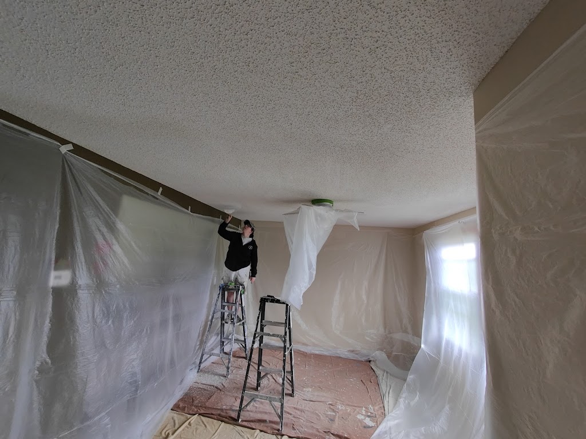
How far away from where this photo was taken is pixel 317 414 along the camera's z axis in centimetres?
216

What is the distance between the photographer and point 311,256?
2123mm

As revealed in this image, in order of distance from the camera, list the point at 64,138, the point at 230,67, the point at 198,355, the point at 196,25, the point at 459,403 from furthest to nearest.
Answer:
the point at 198,355 → the point at 459,403 → the point at 64,138 → the point at 230,67 → the point at 196,25

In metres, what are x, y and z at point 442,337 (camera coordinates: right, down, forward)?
(1.39, 1.10, 2.34)

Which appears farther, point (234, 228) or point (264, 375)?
point (234, 228)

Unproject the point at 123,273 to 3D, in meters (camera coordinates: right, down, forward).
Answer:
(-1.03, 0.33, 1.54)

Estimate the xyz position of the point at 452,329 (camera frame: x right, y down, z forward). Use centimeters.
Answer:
(138, 95, 217)

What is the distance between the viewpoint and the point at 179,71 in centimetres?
76

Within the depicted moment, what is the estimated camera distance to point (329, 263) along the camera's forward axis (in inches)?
148

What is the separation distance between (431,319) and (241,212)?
7.96 ft

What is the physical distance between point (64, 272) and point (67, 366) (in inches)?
17.5

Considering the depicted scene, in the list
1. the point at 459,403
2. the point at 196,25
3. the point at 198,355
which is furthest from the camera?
the point at 198,355

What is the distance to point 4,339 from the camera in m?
0.96

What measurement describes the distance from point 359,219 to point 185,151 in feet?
7.81

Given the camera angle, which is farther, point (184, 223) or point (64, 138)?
point (184, 223)

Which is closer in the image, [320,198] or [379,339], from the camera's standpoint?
[320,198]

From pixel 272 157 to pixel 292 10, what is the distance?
0.86 meters

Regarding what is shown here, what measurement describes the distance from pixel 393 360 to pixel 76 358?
11.1 feet

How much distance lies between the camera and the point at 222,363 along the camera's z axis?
9.51 ft

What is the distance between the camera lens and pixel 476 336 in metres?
1.83

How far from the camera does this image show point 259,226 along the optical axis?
395cm

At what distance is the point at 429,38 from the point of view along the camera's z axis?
0.61 m

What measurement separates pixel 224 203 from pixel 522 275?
8.14ft
